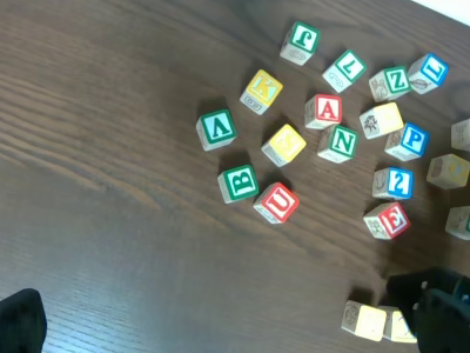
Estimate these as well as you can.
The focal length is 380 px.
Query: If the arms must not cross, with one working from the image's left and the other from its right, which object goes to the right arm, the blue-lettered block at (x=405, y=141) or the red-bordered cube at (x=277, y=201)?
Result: the blue-lettered block
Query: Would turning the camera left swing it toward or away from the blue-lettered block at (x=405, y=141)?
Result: away from
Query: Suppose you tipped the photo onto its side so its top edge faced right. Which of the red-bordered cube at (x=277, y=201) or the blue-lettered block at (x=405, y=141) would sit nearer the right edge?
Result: the blue-lettered block
